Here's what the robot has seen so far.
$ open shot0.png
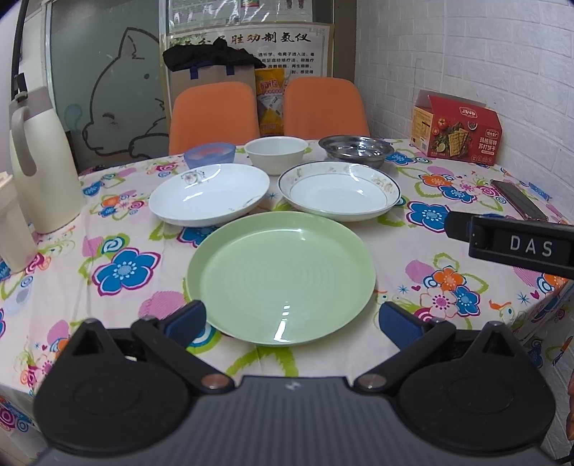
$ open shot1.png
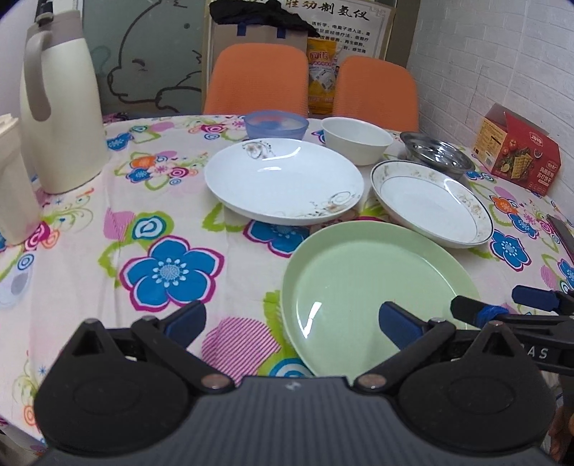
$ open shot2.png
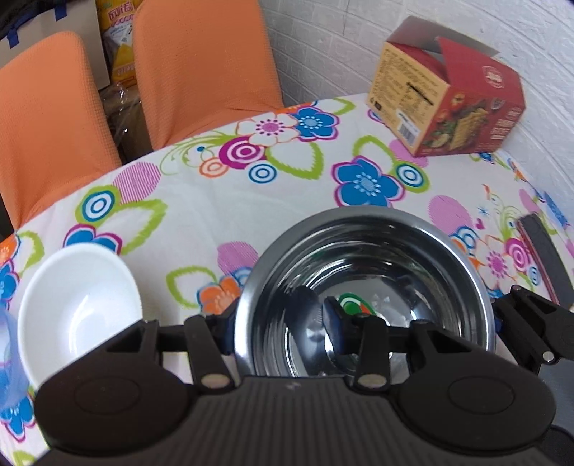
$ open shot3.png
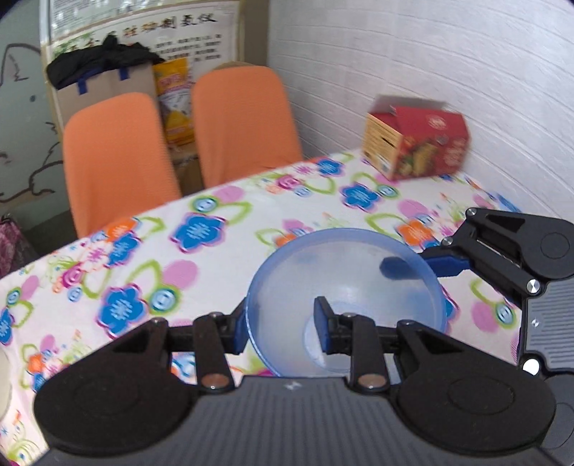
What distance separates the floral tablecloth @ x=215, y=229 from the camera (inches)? 15.6 inches
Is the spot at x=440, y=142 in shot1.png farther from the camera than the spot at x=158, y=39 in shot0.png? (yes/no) no
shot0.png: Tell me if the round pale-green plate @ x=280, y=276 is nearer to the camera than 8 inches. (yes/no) no
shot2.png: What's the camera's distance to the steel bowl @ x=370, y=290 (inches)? 6.4 inches
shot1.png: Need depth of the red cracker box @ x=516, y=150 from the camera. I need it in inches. 17.0 inches
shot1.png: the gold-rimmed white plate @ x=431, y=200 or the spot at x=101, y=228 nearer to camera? the spot at x=101, y=228
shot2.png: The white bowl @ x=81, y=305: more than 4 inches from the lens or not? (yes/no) yes
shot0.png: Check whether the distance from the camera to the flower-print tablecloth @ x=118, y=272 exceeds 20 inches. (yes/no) no
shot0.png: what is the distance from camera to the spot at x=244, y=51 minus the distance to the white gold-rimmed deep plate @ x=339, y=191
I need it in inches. 28.7 inches
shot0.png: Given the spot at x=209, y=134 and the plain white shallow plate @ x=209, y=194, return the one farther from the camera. the spot at x=209, y=134
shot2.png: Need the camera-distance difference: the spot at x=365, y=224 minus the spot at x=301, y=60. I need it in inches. -22.4 inches
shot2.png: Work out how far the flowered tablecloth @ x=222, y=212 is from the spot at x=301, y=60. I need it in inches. 29.2 inches
